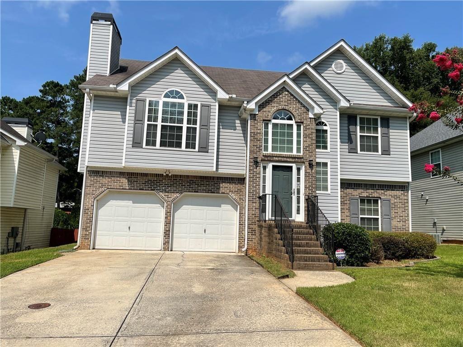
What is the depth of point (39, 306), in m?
5.832
